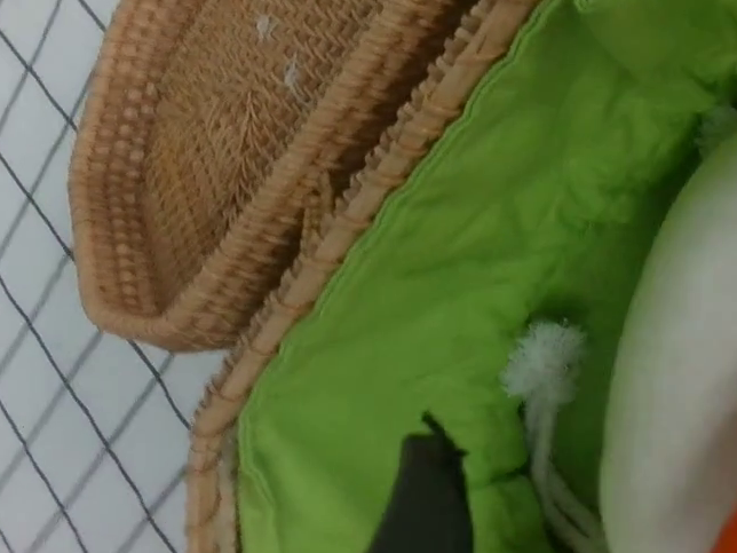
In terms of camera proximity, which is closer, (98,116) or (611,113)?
(611,113)

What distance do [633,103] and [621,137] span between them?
0.012m

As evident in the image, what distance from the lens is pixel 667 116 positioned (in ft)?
0.807

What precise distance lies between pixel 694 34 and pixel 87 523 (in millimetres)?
385

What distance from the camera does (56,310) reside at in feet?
1.689

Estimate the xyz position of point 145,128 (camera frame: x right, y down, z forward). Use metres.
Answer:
(-0.088, -0.059, 0.407)

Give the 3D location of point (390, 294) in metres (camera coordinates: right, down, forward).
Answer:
(0.005, 0.004, 0.250)

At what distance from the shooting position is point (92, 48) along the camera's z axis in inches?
19.22

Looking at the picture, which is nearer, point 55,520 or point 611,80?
point 611,80

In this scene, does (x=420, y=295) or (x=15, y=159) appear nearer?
(x=420, y=295)

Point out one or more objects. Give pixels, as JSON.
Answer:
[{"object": "white vegetable", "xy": [732, 330]}]

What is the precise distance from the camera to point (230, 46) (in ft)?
1.214

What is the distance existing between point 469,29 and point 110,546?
1.189 ft

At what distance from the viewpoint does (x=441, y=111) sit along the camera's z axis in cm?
20.9

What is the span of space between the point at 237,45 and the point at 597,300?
16.4 cm

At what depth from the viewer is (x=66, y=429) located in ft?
1.678

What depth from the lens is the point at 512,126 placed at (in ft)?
0.729

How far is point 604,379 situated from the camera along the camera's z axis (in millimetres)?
284
